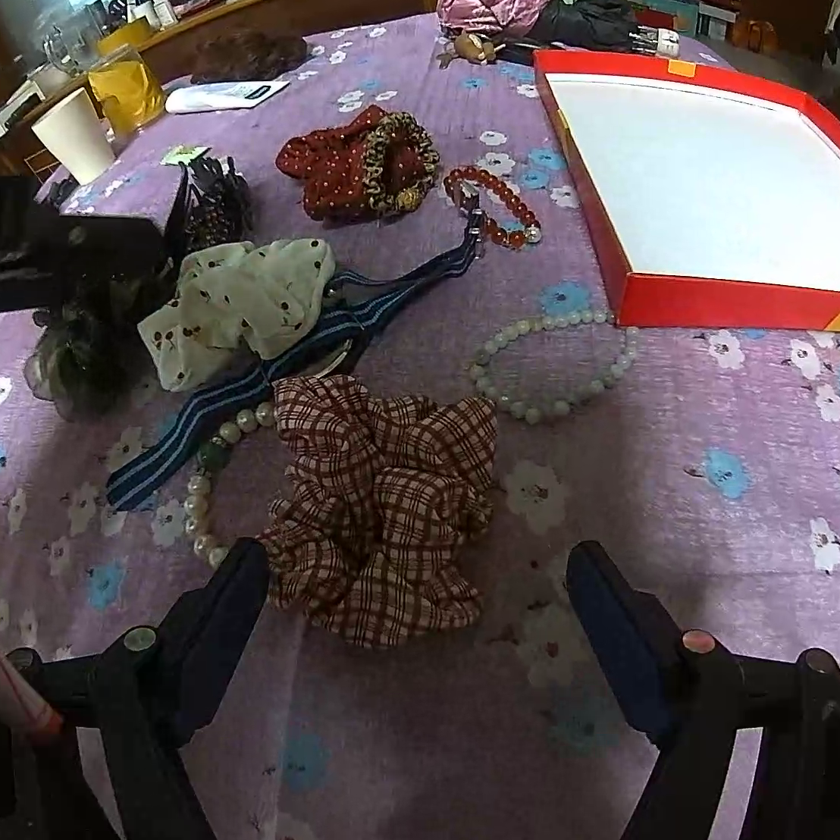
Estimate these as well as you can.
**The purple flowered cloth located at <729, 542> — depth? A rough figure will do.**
13 centimetres

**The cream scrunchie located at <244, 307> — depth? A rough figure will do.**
18 centimetres

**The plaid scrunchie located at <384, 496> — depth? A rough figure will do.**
13 centimetres

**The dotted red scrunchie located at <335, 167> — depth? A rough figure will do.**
22 centimetres

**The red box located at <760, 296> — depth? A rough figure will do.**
15 centimetres

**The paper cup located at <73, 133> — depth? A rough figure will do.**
33 centimetres

